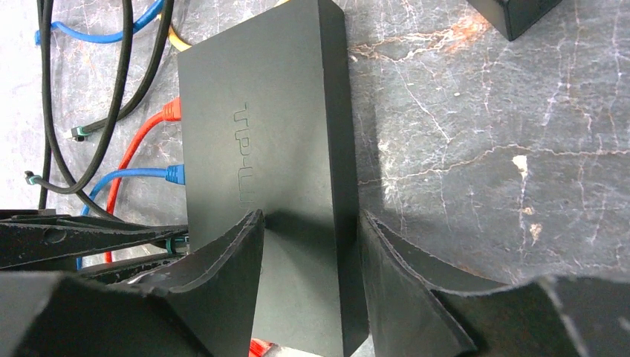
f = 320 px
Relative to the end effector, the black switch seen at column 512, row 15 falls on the right.
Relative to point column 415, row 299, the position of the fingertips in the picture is higher.
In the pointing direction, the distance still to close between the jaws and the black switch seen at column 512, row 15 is 2 centimetres.
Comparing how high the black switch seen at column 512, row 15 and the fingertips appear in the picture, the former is higher.
